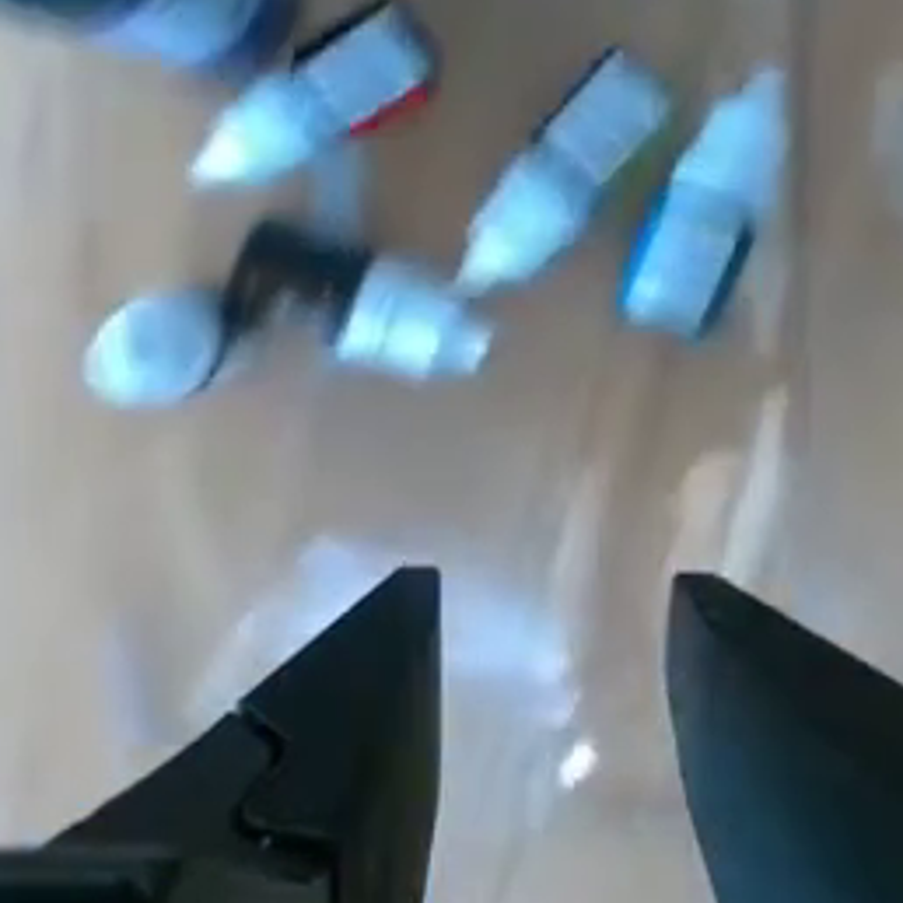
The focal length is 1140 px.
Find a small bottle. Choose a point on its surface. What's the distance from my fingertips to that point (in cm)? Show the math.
Where the fingertips would meet: at (575, 631), depth ≈ 11.0 cm
Small bottle: at (722, 194), depth ≈ 21.3 cm
Ahead = object depth − fingertip depth = 21.3 − 11.0 = 10.3 cm
Right of the fingertips ≈ 3.7 cm
Down from the fingertips ≈ -6.4 cm
Distance = √(ahead² + right² + down²) = √(10.3² + 3.7² + (-6.4)²) = 12.7 cm
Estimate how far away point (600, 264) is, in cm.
22.1
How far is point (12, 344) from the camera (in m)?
0.24
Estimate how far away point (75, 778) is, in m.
0.26
